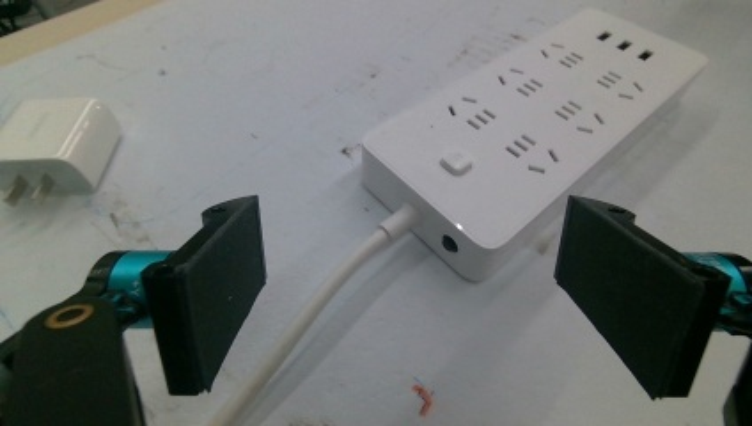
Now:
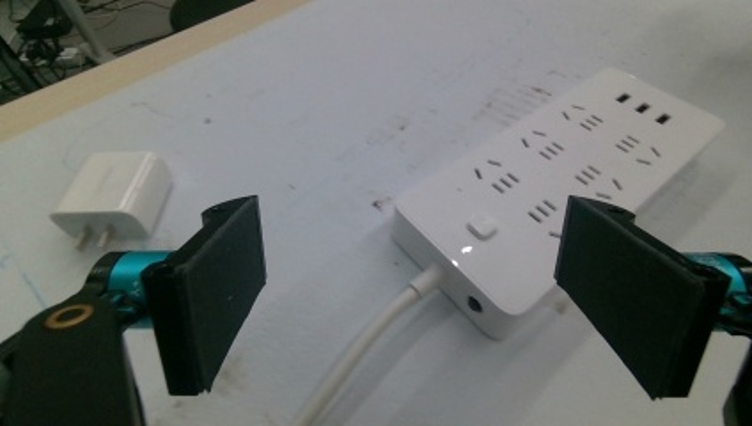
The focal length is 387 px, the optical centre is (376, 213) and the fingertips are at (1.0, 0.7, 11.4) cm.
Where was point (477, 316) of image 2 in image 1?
[453, 257]
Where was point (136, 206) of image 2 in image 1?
[76, 154]
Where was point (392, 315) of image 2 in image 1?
[361, 258]
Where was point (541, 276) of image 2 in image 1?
[521, 210]
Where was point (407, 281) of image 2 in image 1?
[377, 223]
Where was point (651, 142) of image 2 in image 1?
[633, 78]
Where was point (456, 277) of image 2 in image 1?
[430, 217]
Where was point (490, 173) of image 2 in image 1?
[464, 109]
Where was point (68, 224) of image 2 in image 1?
out of view
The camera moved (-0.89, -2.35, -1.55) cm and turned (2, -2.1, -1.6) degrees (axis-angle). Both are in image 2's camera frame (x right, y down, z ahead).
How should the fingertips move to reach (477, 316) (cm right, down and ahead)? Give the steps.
In image 1: (453, 257)
Lens distortion: small
Corrected for the turn = (453, 257) rotated by (-2, 2.1, 1.6) degrees = (467, 274)
Disparity in y = 274 − 316 = -42 px
Pixels from centre = 274 − 213 = 61 px
Depth = (focal length × move down − pixels from centre × move ahead) / disparity = (387 × (-2.35) − 61 × (-1.55)) / (-42) = (-909.45 − (-94.55)) / (-42) = -814.9 / (-42) = 19.4 cm
Right of the camera = (x − centre x) × depth / focal length = (477 − 376) × 19.4 / 387 = 5.1 cm
Down from the camera = (y − centre y) × depth / focal length = (316 − 213) × 19.4 / 387 = 5.2 cm
From the fingertips = (right, down, depth) − fingertips = (5.1, 5.2, 19.4) − (1.0, 0.7, 11.4) = (4.1, 4.5, 8.0) cm
Between the fingers? no
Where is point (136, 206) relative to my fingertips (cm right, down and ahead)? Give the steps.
In image 1: (76, 154)
Lens distortion: small
Corrected for the turn = (76, 154) rotated by (-2, 2.1, 1.6) degrees = (101, 161)
Disparity in y = 161 − 206 = -45 px
Pixels from centre = 161 − 213 = -52 px
Depth = (focal length × move down − pixels from centre × move ahead) / disparity = (387 × (-2.35) − (-52) × (-1.55)) / (-45) = (-909.45 − 80.6) / (-45) = -990.05 / (-45) = 22.0 cm
Right of the camera ≈ -13.8 cm
Down from the camera ≈ -0.4 cm
From the fingertips = (right, down, depth) − fingertips = (-13.8, -0.4, 22.0) − (1.0, 0.7, 11.4) = (-14.8, -1.1, 10.6) cm
Between the fingers? no
